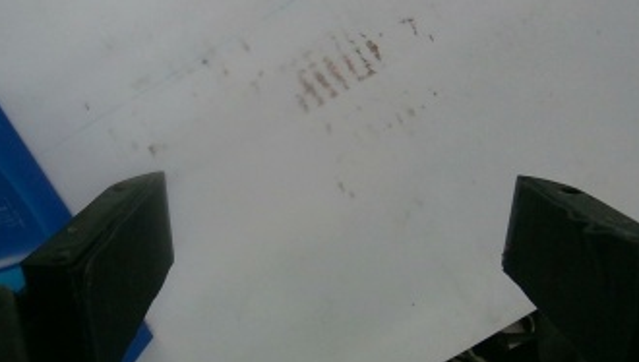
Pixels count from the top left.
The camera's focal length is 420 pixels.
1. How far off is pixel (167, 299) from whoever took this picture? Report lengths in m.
~0.319 m
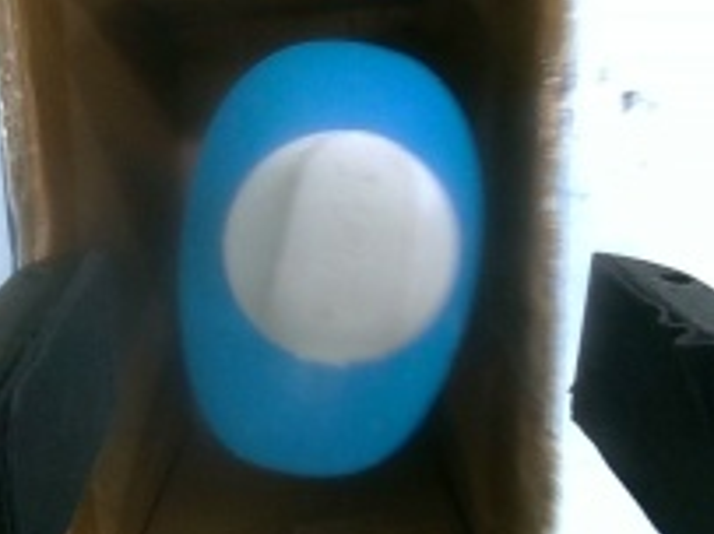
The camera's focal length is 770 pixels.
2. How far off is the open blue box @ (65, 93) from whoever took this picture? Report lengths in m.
~0.152 m
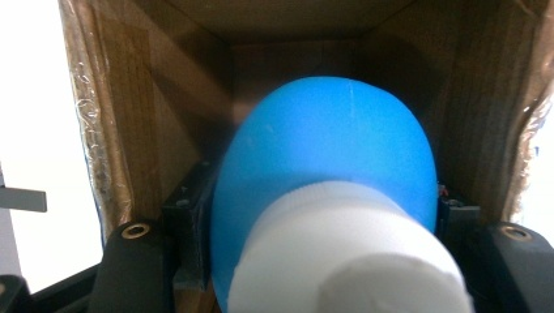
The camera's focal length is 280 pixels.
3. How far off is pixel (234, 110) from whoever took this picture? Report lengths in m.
~0.220 m
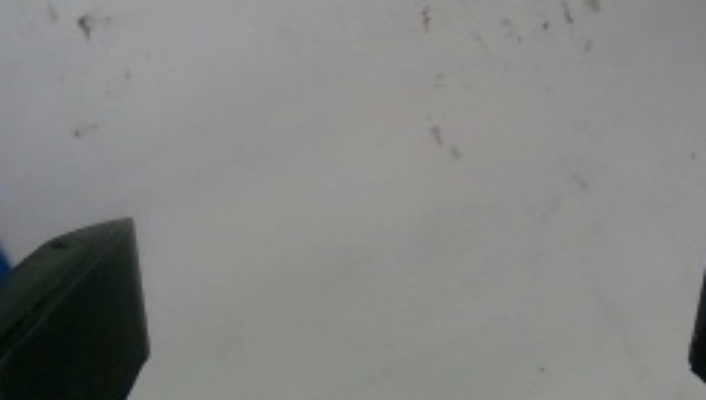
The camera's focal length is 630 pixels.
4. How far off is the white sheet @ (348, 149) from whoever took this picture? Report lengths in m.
~0.250 m
